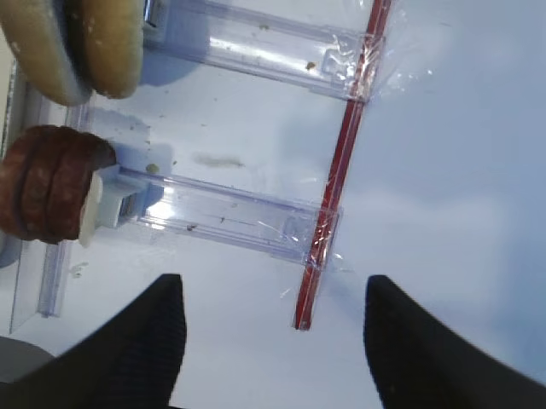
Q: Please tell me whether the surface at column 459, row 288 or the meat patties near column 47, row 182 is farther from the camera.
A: the surface at column 459, row 288
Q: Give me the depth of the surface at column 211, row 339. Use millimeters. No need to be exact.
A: 282 mm
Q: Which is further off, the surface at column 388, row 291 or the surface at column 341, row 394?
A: the surface at column 341, row 394
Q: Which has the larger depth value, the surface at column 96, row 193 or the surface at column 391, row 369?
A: the surface at column 96, row 193
